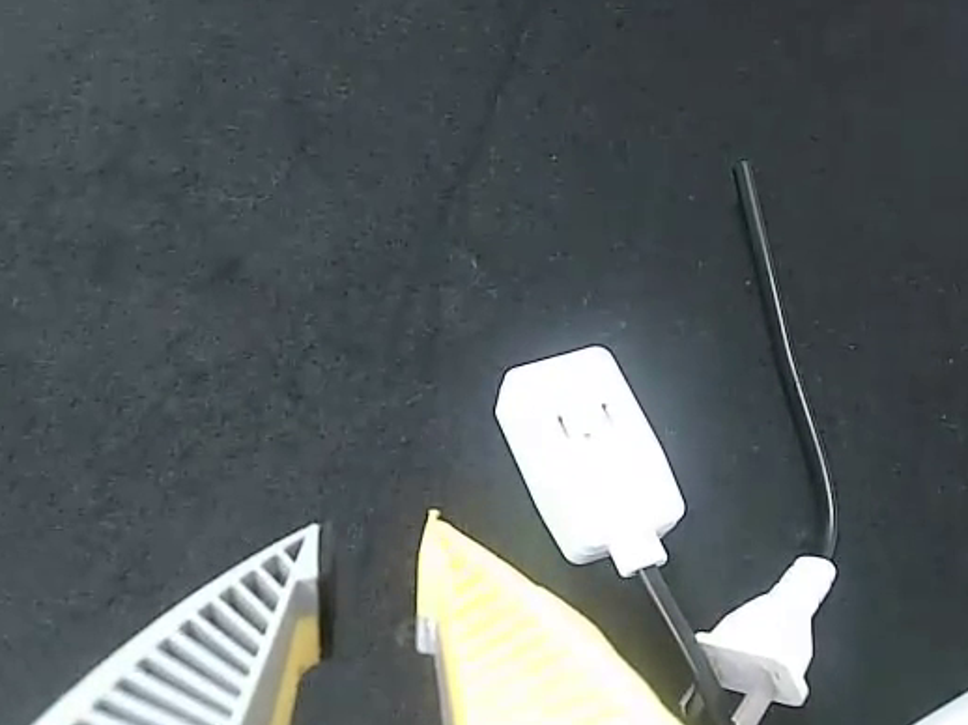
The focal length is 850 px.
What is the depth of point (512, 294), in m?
0.25
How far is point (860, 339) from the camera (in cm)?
24.2
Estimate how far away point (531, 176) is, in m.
0.27
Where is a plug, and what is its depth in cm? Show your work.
Location: (585, 447)
Edge pixels: (545, 360), (640, 569)
Span in the image = sqrt((640 - 545)^2 + (569 - 360)^2) = 230 px
Physical span: about 5.5 cm
Depth = focal length * physical span / span in the image = 850 * 5.5 / 230 = 20.3 cm
